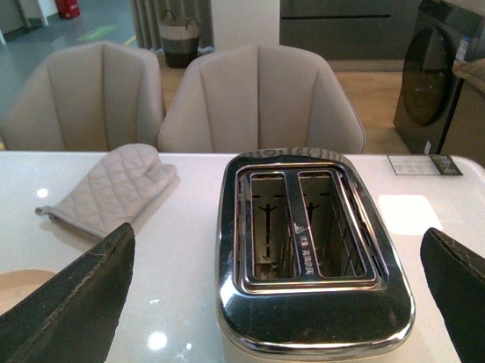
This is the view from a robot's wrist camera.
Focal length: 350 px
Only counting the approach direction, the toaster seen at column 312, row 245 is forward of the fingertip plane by 14.8 cm.
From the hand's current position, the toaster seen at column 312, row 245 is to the right.
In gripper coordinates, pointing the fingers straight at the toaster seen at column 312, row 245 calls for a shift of 4.6 cm to the right and 14.4 cm down.
